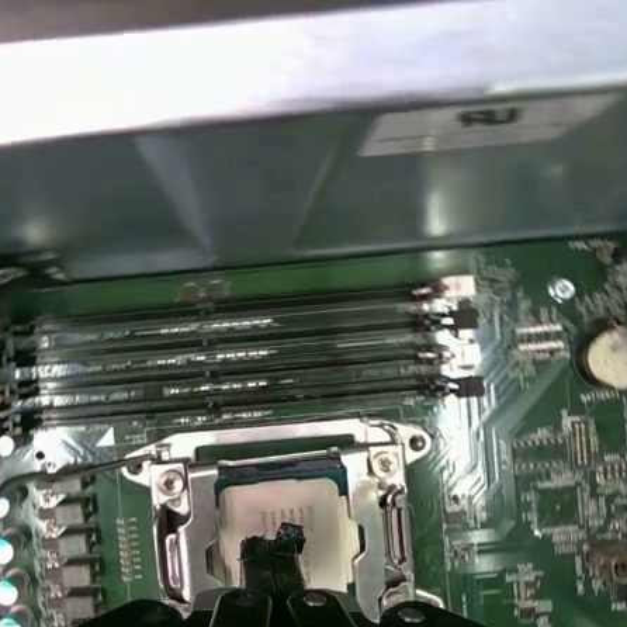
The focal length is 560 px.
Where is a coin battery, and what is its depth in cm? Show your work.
Pixel: (612, 353)
Endpoints: (615, 325), (615, 390)
Size in the image = 390 − 325 = 65 px
True size ≈ 2.1 cm
Distance = focal length × true size / size in the image = 560 × 2.1 / 65 = 18.1 cm
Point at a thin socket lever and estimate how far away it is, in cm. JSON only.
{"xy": [68, 475], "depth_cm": 18.3}
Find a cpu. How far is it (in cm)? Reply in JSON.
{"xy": [314, 509], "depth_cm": 17.9}
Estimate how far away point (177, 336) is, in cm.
18.6
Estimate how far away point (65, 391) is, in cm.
18.6
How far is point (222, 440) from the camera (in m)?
0.186
